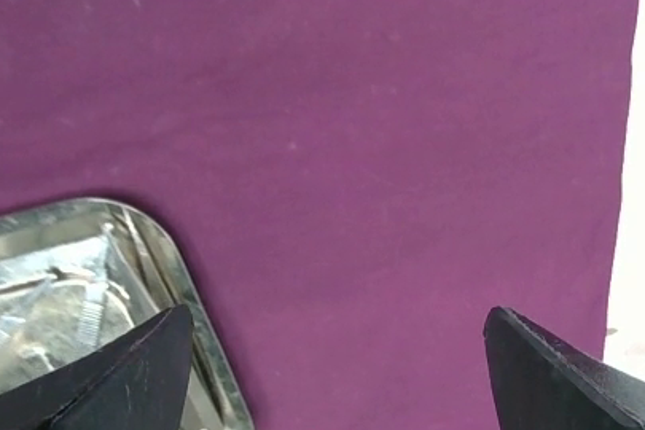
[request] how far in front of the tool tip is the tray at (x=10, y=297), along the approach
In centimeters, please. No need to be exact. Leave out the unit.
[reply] 8
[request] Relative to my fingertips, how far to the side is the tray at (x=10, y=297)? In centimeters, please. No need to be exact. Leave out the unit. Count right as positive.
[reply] -15
